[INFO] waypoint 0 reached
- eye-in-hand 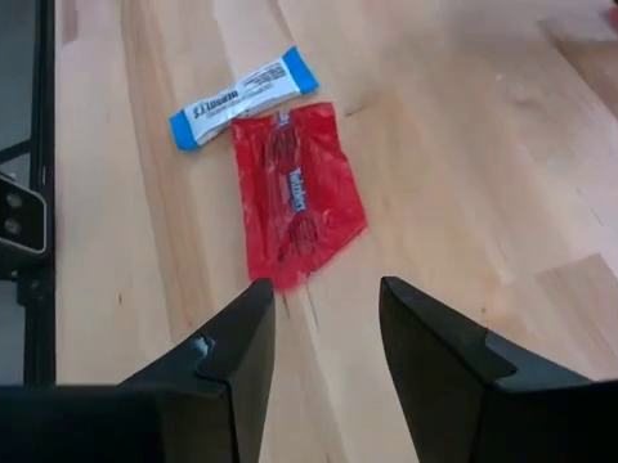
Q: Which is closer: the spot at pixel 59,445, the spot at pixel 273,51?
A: The spot at pixel 59,445 is nearer the lens.
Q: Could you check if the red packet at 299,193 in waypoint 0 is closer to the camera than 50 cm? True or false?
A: True.
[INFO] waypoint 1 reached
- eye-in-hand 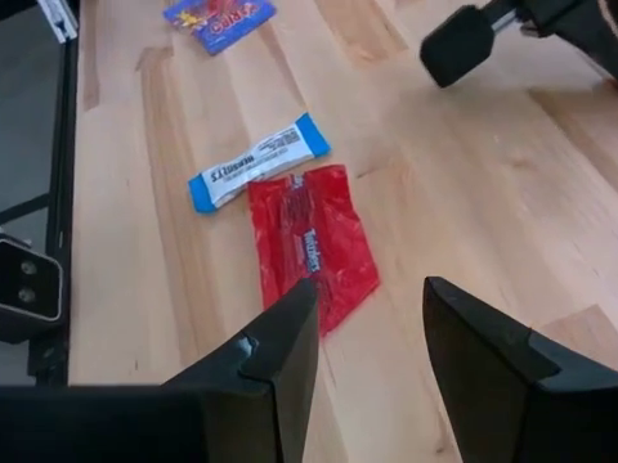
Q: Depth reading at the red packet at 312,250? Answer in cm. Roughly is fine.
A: 23 cm or so.
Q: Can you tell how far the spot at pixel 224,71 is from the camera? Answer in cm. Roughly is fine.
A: Maybe 35 cm.
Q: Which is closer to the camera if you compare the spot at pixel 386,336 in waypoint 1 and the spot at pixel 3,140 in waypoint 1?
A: The nearer one is the spot at pixel 386,336 in waypoint 1.
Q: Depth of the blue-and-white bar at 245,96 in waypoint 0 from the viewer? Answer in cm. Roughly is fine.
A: It's about 25 cm away.
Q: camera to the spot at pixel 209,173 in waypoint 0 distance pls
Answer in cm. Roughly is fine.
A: Close to 25 cm.
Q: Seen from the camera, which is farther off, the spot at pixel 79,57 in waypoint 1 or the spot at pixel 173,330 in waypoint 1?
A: The spot at pixel 79,57 in waypoint 1 is the more distant one.
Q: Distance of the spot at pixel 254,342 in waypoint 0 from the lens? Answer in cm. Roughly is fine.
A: It's about 7 cm away.
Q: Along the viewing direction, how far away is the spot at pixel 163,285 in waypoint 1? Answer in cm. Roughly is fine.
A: Roughly 26 cm.
